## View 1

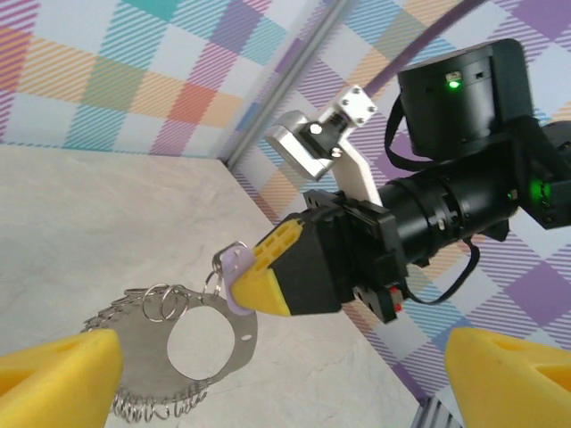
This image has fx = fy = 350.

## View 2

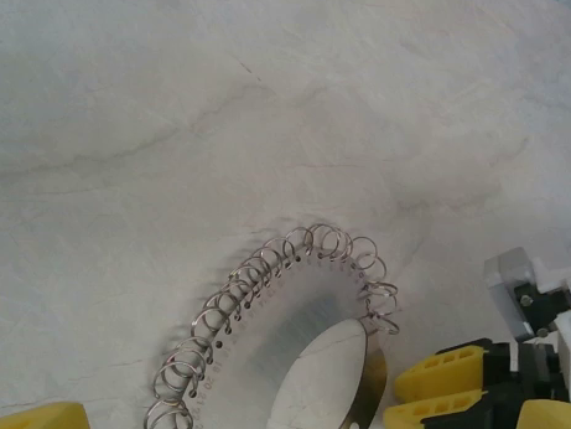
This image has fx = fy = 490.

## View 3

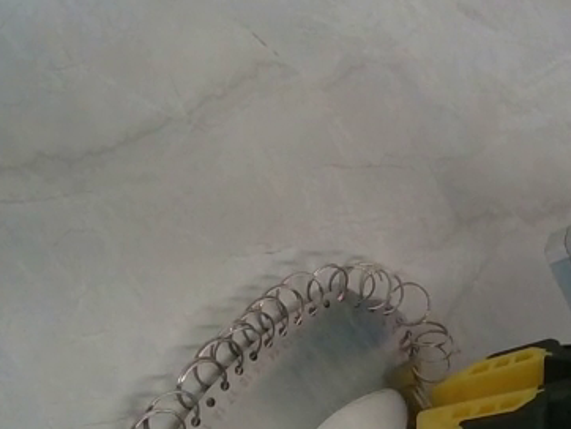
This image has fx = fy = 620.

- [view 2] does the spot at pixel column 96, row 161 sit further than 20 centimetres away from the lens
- yes
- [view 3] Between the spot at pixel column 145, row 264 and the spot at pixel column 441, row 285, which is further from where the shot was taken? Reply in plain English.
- That's the spot at pixel column 441, row 285.
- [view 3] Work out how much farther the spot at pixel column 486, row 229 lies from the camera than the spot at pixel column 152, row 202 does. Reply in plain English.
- My estimate is 11.0 centimetres.
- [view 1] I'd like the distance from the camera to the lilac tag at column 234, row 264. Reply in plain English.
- Estimated at 22.6 centimetres.
